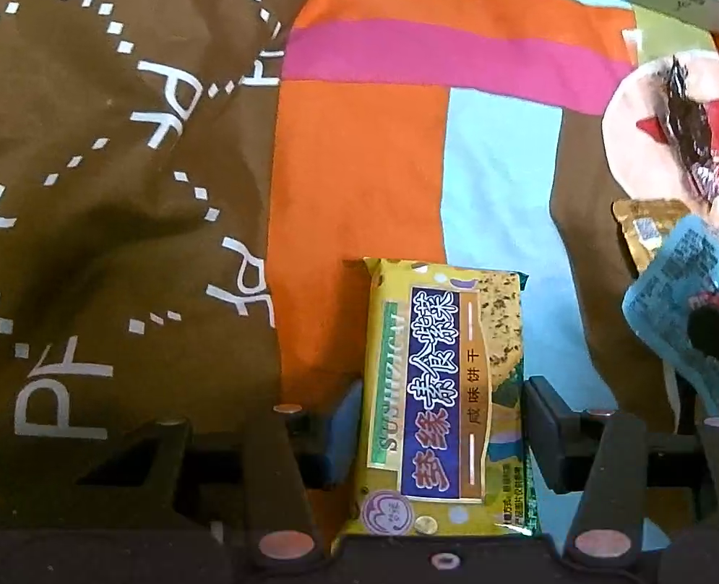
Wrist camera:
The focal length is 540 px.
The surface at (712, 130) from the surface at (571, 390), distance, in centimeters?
It's about 19.9 centimetres.
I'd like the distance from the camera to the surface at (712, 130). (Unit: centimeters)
It's roughly 26.6 centimetres from the lens.
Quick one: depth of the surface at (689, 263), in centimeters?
Close to 18.2 centimetres.
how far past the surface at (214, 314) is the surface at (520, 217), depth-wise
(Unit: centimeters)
Something like 6.4 centimetres.
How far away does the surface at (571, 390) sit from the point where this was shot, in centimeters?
Approximately 20.3 centimetres.
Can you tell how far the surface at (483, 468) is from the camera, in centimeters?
Maybe 13.6 centimetres.
